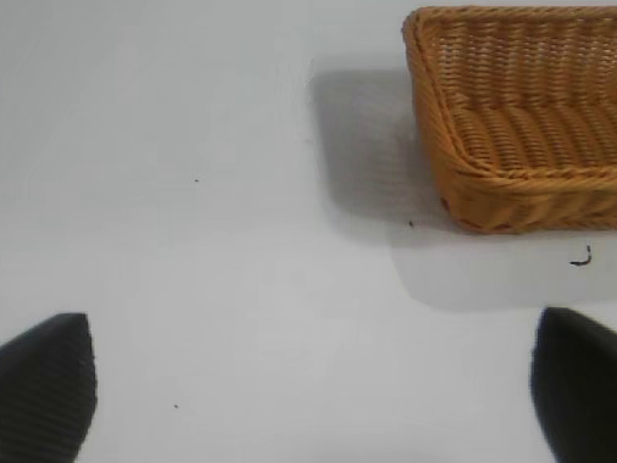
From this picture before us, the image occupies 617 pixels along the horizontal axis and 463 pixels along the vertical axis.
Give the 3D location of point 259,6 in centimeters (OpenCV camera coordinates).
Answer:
(-5.0, -22.8, 63.8)

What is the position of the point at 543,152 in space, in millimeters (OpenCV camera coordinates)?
(192, -64, 512)

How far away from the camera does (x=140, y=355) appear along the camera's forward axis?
1.305 ft

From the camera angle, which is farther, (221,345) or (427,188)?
(427,188)

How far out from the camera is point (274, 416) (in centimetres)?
37.9

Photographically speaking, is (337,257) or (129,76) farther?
(129,76)

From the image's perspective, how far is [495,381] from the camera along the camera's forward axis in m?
0.401

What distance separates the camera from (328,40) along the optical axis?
2.003 feet

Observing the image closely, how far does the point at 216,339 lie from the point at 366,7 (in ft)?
1.322

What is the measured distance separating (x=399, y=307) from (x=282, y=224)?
10.7 cm

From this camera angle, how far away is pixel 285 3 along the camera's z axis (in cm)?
64.4

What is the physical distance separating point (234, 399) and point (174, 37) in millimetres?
366

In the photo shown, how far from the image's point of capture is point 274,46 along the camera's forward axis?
0.599 m

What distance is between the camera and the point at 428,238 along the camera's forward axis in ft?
1.535

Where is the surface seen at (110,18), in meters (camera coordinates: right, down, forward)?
(-0.190, -0.205, 0.610)

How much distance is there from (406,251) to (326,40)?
0.841 feet

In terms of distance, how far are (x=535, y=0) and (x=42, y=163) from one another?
52.5cm

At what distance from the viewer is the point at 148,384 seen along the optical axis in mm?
387

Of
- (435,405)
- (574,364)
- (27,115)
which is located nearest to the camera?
(574,364)

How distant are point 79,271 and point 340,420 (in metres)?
0.202

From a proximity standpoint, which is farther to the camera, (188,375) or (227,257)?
(227,257)

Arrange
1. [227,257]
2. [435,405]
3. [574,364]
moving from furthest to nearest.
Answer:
[227,257] > [435,405] > [574,364]

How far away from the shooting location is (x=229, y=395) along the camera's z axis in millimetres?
385
